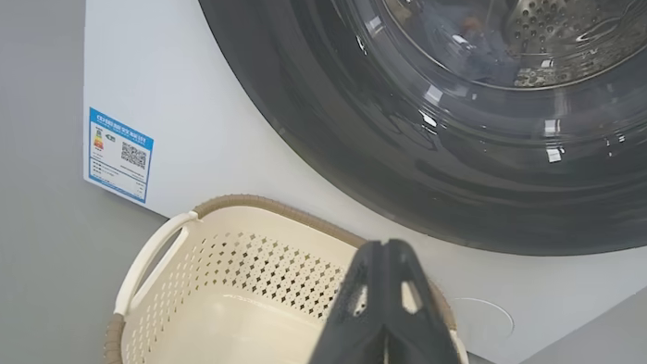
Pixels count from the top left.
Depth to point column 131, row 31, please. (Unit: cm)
About 39.3 cm.
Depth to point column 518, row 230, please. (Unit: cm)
About 35.8 cm.
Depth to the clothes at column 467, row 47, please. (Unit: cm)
About 33.4 cm.
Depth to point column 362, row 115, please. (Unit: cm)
About 35.2 cm.
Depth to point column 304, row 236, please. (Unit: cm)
About 48.5 cm.
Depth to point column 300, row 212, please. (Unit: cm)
About 47.1 cm.
